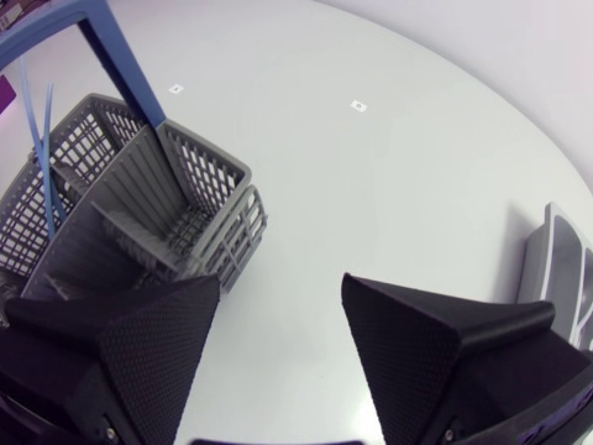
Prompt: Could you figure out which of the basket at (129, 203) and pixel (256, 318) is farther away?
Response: pixel (256, 318)

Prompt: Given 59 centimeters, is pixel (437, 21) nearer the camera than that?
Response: yes

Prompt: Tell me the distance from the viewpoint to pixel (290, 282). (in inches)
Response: ~9.1 inches

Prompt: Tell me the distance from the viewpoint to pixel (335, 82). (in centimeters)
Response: ~33.6 centimeters

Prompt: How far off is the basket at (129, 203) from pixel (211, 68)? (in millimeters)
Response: ~254 millimeters

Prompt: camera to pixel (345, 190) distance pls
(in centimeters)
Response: ~27.0 centimeters

